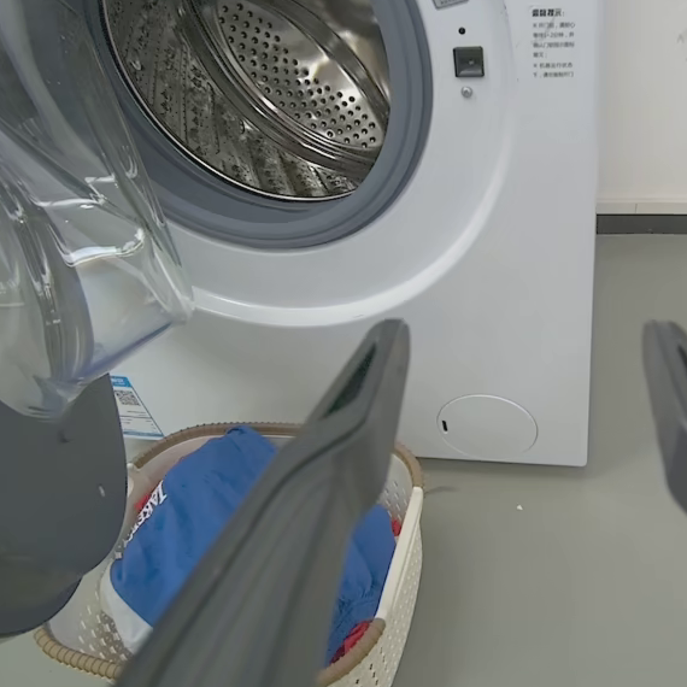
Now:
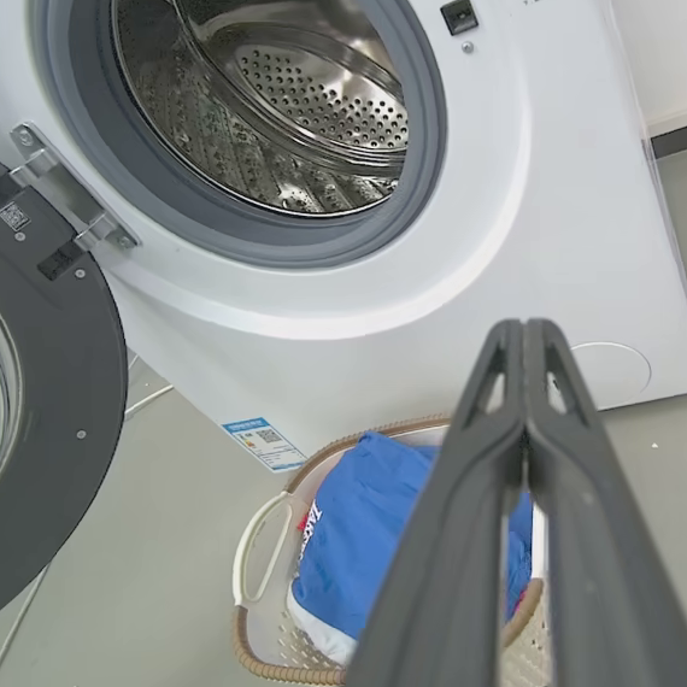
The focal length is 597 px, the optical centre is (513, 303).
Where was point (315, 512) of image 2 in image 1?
[159, 494]
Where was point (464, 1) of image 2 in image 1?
[477, 50]
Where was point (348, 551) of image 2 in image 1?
[183, 542]
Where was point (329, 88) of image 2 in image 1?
[303, 65]
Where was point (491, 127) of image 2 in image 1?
[464, 169]
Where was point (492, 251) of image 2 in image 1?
[426, 282]
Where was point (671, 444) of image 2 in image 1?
[537, 509]
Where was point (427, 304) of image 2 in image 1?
[344, 313]
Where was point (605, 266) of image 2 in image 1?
[528, 329]
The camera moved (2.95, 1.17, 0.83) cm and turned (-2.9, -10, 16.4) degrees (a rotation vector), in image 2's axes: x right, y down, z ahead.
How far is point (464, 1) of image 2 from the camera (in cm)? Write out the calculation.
In image 1: (477, 50)
Lens distortion: small
Without the rotation = (477, 50) rotated by (2.9, 10, -16.4) degrees = (505, 22)
Parallax in x = 505 - 464 = 41 px
Pixels from centre = 505 - 513 = -8 px
Depth = (focal length * move right - pixels from centre * move ahead) / parallax = (597 * 2.95 - (-8) * 0.83) / 41 = (1761.15 - (-6.64)) / 41 = 1767.79 / 41 = 43.1 cm
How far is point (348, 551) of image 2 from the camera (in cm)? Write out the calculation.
In image 1: (183, 542)
Lens distortion: small
Without the rotation = (183, 542) rotated by (2.9, 10, -16.4) degrees = (380, 556)
Parallax in x = 380 - 348 = 32 px
Pixels from centre = 380 - 513 = -133 px
Depth = (focal length * move right - pixels from centre * move ahead) / parallax = (597 * 2.95 - (-133) * 0.83) / 32 = (1761.15 - (-110.39)) / 32 = 1871.54 / 32 = 58.5 cm
